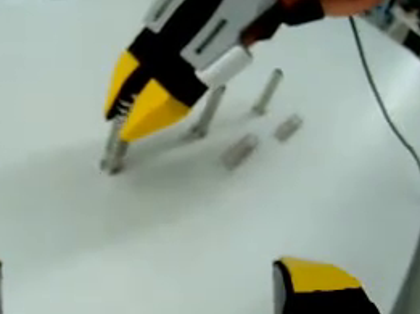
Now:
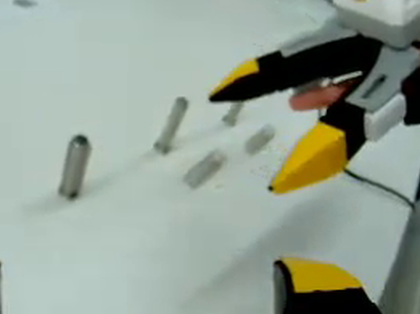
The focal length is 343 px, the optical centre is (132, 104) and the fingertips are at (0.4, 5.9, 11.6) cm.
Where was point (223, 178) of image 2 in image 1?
[254, 164]
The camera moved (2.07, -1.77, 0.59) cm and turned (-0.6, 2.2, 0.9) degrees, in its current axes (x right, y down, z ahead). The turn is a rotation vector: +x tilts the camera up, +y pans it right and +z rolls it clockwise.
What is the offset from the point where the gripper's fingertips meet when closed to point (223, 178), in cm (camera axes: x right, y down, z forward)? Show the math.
Same point in image 1: (254, 164)
Lens distortion: small
With the camera's turn undone = (254, 164) rotated by (0.6, -2.2, -0.9) degrees = (240, 158)
Parallax in y = 158 - 178 = -20 px
Pixels from centre = 158 - 104 = 54 px
Depth = (focal length * move down - pixels from centre * move ahead) / parallax = (343 * (-1.77) - 54 * 0.59) / (-20) = (-607.11 - 31.86) / (-20) = -638.97 / (-20) = 31.9 cm
Right of the camera ≈ 8.8 cm
Down from the camera ≈ 7.1 cm
From the fingertips = (right, down, depth) - fingertips = (8.8, 7.1, 31.9) - (0.4, 5.9, 11.6) = (8.4, 1.2, 20.3) cm
Is that point where the fingertips would close? no
